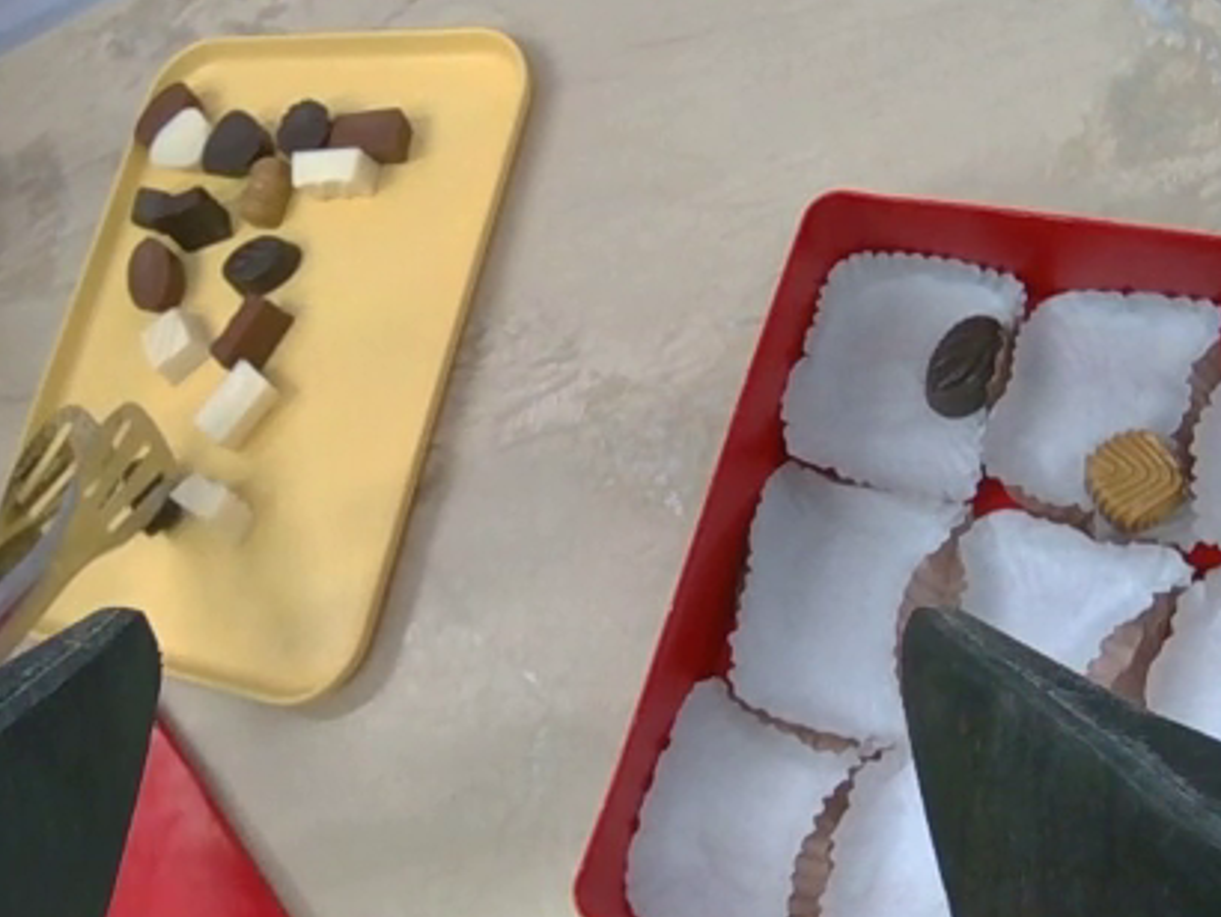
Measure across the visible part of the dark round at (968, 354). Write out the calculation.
Actual size ≈ 3.6 cm
Opposite edges: (953, 418), (978, 317)
Apparent size = √((978 − 953)² + (418 − 317)²) = 104 px
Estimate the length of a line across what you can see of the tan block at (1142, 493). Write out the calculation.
Actual size ≈ 3.0 cm
Opposite edges: (1111, 438), (1160, 526)
Apparent size = √((1160 − 1111)² + (526 − 438)²) = 101 px
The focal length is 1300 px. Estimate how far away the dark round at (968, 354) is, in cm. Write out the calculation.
Depth = focal length × actual size / apparent size = 1300 × 3.6 / 104 = 45.0 cm
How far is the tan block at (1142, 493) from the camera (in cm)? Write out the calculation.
Depth = focal length × actual size / apparent size = 1300 × 3.0 / 101 = 38.6 cm
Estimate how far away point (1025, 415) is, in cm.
41.5
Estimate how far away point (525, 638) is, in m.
0.488
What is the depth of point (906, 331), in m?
0.444
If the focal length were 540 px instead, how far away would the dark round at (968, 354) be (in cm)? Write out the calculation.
Depth = focal length × actual size / apparent size = 540 × 3.6 / 104 = 18.7 cm
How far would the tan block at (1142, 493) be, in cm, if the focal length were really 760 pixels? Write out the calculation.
Depth = focal length × actual size / apparent size = 760 × 3.0 / 101 = 22.6 cm
